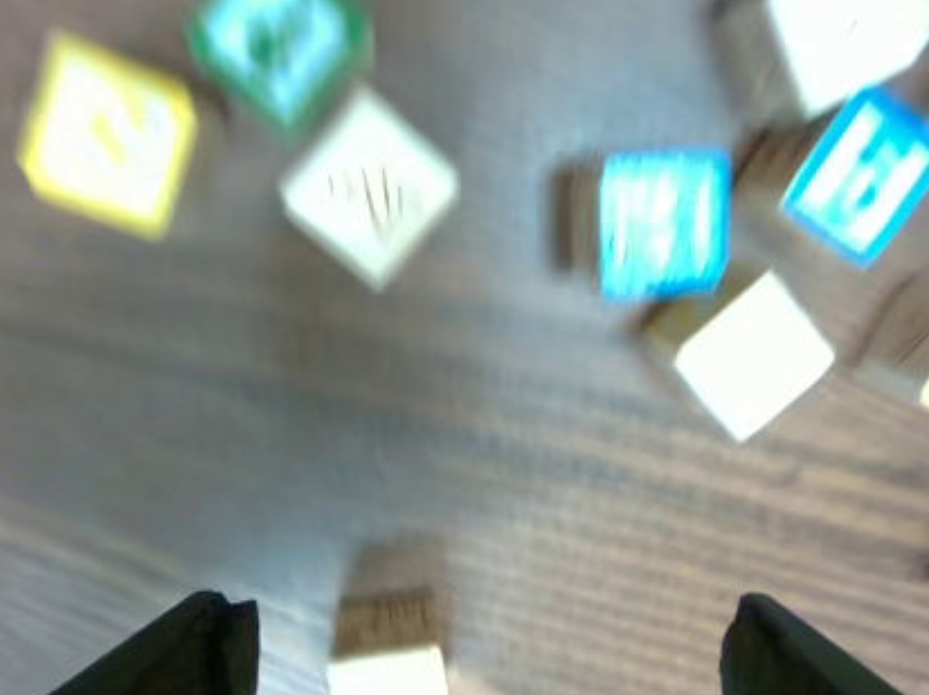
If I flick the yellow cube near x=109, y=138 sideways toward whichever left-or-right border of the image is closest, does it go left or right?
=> left
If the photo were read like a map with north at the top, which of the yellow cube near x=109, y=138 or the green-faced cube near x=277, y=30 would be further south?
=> the yellow cube
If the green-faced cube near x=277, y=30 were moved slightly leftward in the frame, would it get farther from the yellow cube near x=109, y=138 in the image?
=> no
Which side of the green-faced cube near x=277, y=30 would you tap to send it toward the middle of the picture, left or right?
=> left
